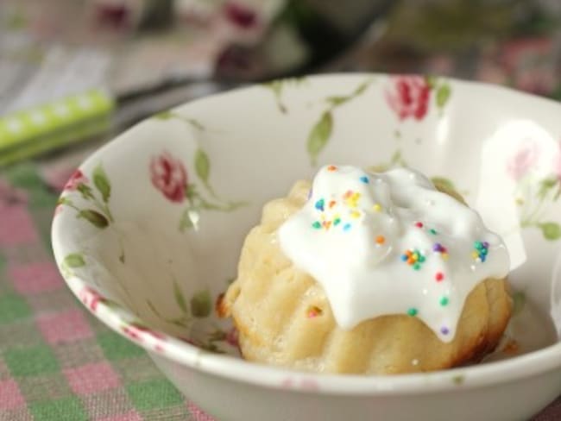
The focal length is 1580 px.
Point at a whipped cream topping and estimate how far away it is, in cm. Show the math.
Position in the image: (392, 248)
Endpoints: (288, 218), (502, 277)
Apparent size = √((502 − 288)² + (277 − 218)²) = 222 px
True size ≈ 5.7 cm
Depth = focal length × true size / apparent size = 1580 × 5.7 / 222 = 40.6 cm
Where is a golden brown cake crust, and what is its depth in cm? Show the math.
Position in the image: (312, 329)
Endpoints: (230, 290), (491, 349)
Apparent size = √((491 − 230)² + (349 − 290)²) = 268 px
True size ≈ 7.1 cm
Depth = focal length × true size / apparent size = 1580 × 7.1 / 268 = 41.9 cm
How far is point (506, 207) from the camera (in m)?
0.487
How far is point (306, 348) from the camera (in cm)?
41.1
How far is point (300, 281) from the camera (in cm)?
41.3
